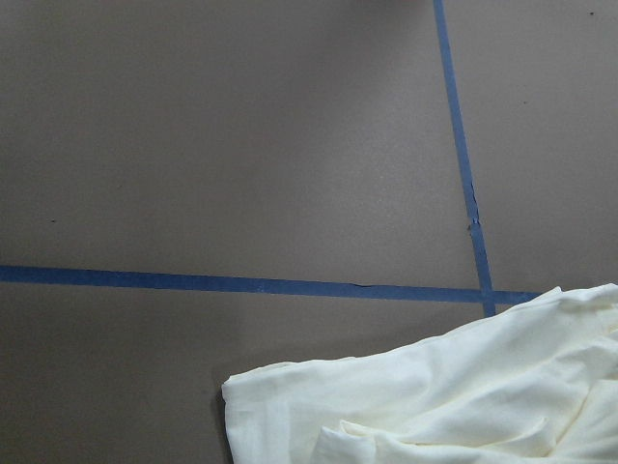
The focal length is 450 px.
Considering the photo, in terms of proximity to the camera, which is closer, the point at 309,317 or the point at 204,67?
the point at 309,317

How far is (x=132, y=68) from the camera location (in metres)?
0.345

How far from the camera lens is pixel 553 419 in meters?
0.296

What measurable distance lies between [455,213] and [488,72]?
161mm

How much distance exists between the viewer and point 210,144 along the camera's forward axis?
0.333 metres

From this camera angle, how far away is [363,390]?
0.281 m

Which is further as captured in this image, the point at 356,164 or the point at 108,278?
the point at 356,164

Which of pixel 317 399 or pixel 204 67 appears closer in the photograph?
pixel 317 399

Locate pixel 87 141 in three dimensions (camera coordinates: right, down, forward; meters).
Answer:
(-0.156, -0.065, 0.314)

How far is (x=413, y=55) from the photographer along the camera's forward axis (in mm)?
412

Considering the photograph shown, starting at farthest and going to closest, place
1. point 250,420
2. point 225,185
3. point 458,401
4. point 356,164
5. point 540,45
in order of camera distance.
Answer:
point 540,45
point 356,164
point 225,185
point 458,401
point 250,420

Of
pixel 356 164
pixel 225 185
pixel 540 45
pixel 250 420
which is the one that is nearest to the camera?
pixel 250 420

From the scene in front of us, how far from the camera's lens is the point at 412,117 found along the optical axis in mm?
384

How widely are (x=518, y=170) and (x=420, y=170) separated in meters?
0.091

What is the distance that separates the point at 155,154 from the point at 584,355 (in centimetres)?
33.4

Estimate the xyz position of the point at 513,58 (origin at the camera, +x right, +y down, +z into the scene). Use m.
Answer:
(0.199, -0.172, 0.437)

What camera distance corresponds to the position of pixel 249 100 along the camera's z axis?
0.355 m

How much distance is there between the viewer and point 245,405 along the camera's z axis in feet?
0.867

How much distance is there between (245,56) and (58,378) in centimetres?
27.2

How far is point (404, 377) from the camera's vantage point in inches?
11.44

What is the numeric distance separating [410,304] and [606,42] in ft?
1.282

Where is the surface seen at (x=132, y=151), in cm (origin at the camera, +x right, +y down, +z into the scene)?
(-12.5, -5.9, 31.9)

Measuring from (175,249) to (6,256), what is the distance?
0.329 feet
